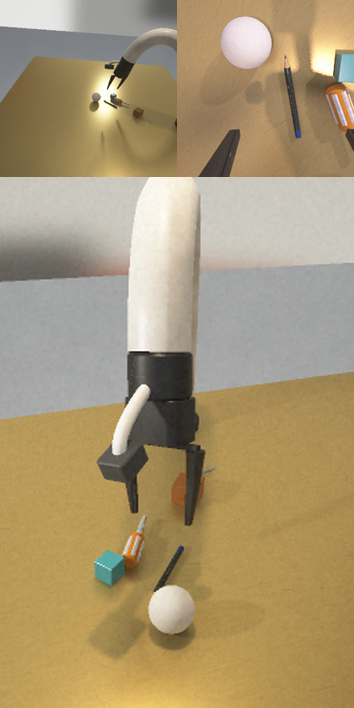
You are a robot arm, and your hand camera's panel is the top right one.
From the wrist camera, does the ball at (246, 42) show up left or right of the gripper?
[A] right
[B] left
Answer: [B] left
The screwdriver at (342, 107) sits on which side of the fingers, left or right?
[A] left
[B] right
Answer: [B] right
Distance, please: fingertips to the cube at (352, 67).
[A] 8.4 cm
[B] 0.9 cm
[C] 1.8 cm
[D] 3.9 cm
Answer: [A] 8.4 cm
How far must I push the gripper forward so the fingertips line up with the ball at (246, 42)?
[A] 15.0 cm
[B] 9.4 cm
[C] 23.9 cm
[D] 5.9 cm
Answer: [D] 5.9 cm
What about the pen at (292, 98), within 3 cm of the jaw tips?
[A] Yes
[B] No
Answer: [B] No
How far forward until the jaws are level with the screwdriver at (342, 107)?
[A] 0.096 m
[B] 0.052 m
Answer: [B] 0.052 m
